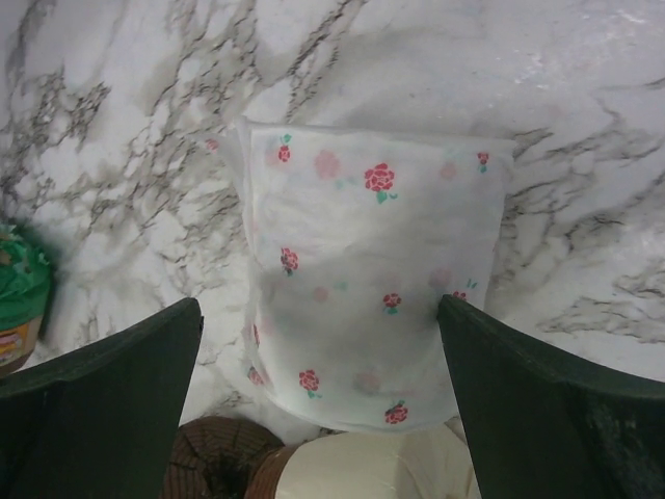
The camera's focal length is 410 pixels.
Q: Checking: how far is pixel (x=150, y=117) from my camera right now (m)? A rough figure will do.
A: Roughly 0.30 m from the viewpoint.
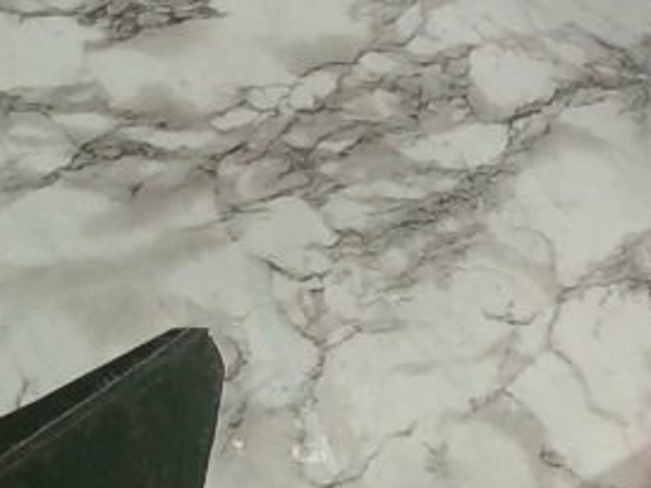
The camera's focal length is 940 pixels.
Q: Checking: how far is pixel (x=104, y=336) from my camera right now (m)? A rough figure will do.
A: Roughly 0.37 m from the viewpoint.
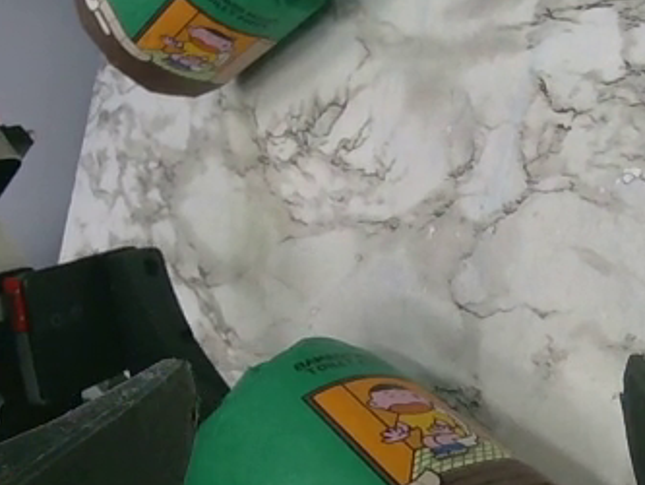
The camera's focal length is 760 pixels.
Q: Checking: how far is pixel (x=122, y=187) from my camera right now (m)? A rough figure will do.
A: Roughly 0.64 m from the viewpoint.
